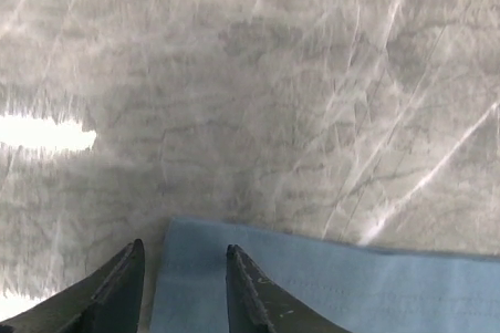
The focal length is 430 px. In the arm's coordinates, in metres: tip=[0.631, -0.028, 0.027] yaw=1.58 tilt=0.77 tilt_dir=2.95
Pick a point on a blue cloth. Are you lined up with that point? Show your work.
Blue cloth: at (375, 292)
Spot straight below the gripper: (181, 248)
Error right in the picture: about 0.078 m
Error up in the picture: about -0.021 m
Picture right, in the arm's axes = (cos(yaw), sin(yaw)) = (cos(1.58), sin(1.58)) = (-0.009, 1.000)
Picture up, in the arm's axes = (-sin(yaw), cos(yaw)) = (-1.000, -0.009)
Move = error right * picture right + error up * picture up = 0.078 * (-0.009, 1.000) + (-0.021) * (-1.000, -0.009) = (0.020, 0.078) m
Target = tip + move = (0.631, -0.028) + (0.020, 0.078) = (0.651, 0.050) m
Length of the move = sqrt(0.020^2 + 0.078^2) = 0.081 m
Lined up (within 0.02 m)? 0.081 >= 0.02, so no
